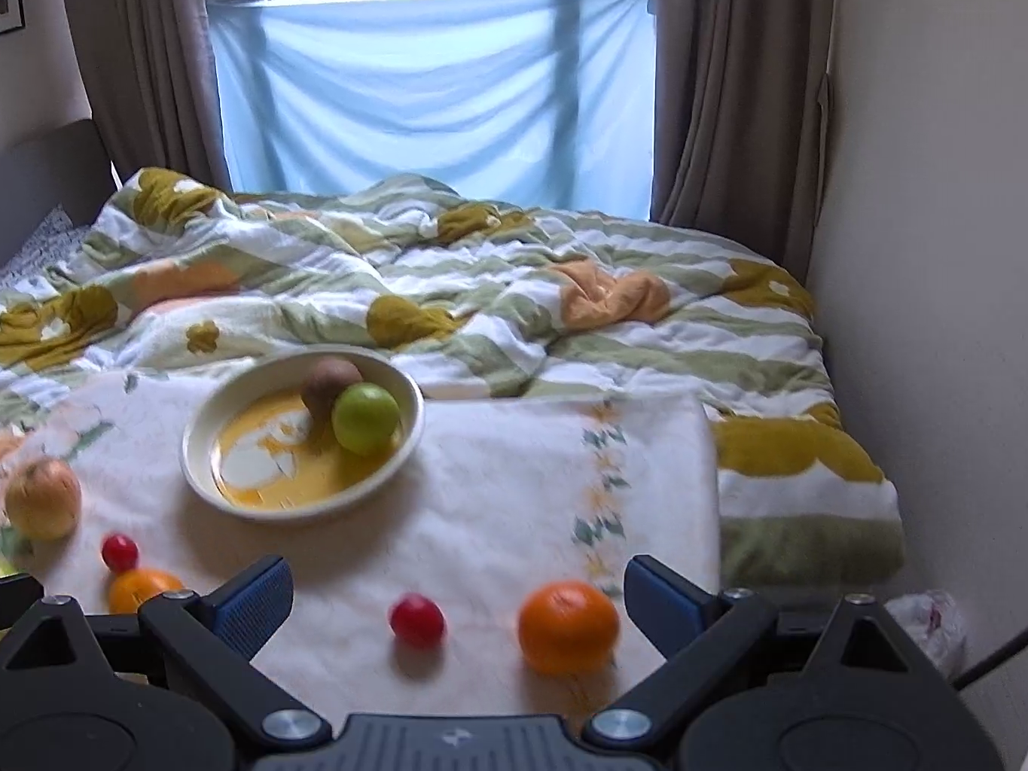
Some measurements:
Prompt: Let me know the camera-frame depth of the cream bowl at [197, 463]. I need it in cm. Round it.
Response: 40 centimetres.

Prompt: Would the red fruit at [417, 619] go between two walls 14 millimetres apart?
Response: No

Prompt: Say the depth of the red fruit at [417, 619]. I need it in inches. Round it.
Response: I'd say 12 inches.

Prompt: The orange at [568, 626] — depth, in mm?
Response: 277 millimetres.

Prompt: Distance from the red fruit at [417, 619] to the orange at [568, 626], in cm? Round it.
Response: Around 9 centimetres.

